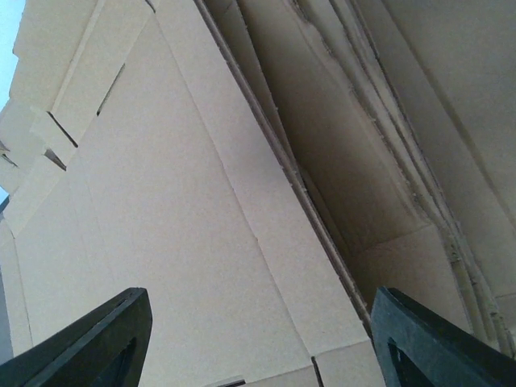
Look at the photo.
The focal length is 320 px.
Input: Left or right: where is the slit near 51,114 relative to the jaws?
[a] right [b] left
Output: [b] left
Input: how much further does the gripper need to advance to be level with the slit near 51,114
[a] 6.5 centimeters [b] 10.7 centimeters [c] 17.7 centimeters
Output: [c] 17.7 centimeters
